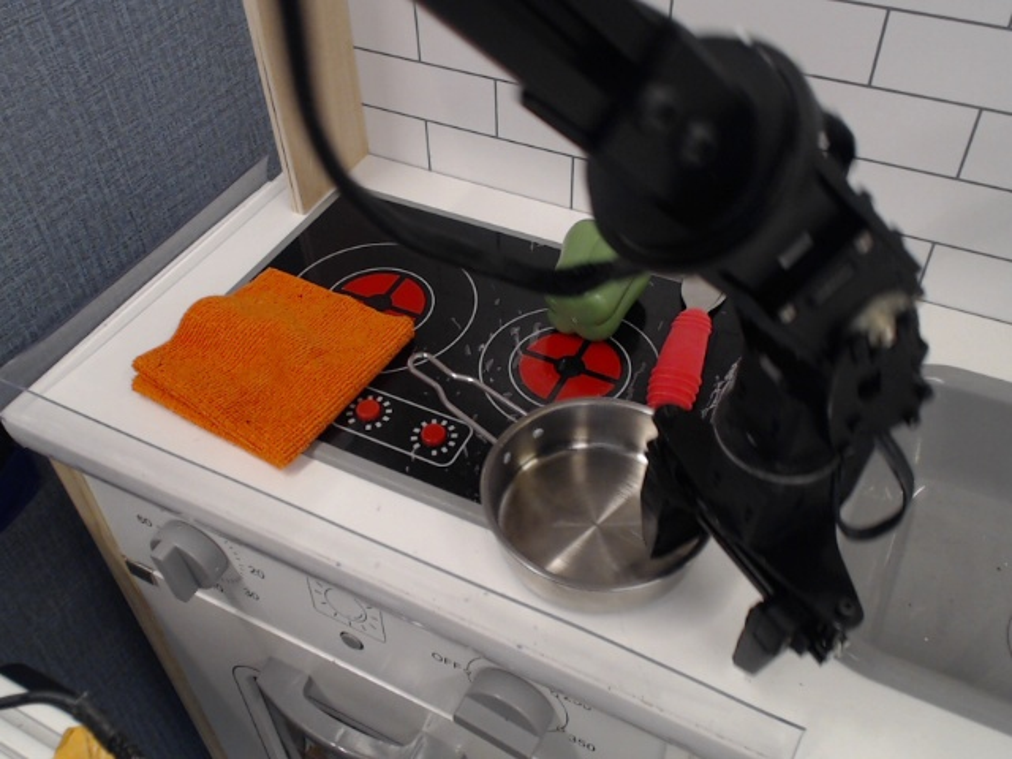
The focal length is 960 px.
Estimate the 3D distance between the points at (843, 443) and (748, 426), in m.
0.030
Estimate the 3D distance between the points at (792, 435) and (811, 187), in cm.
9.7
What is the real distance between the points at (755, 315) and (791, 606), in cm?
14.7
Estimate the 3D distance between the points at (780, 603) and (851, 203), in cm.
16.6
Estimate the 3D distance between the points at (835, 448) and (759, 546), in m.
0.060
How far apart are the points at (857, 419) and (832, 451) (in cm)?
1.4
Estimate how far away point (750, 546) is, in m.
0.324
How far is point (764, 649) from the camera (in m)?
0.337
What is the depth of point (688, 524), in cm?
38.7
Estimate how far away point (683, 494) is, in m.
0.364
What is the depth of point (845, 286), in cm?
22.3
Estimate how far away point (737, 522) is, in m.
0.325
